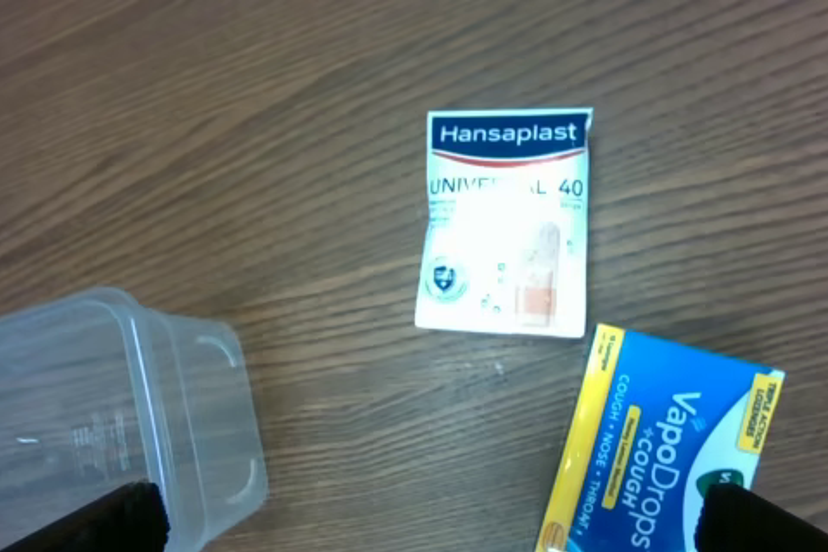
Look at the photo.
<question>From the wrist camera view, how far is the box @ (676, 404) from the fingertips?</question>
<answer>18.8 centimetres</answer>
<question>Should the hand be moved left or right to match up with the container @ (80, 397)?</question>
<answer>left</answer>
<question>Project the fingertip-to-container @ (80, 397) vector onto the approach axis: how long is it?</question>
<answer>22.5 centimetres</answer>
